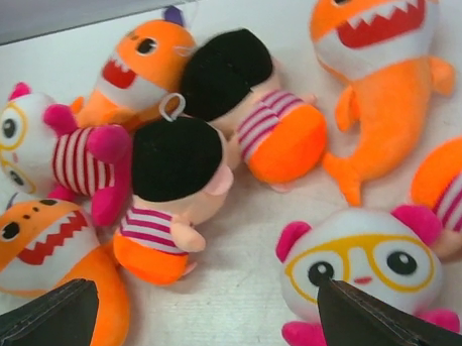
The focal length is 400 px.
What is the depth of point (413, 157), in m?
0.39
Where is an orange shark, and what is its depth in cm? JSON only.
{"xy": [372, 36], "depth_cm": 35.6}
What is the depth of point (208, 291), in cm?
42.0
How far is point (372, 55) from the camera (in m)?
0.36
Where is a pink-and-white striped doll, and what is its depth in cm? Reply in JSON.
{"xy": [372, 249], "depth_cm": 29.7}
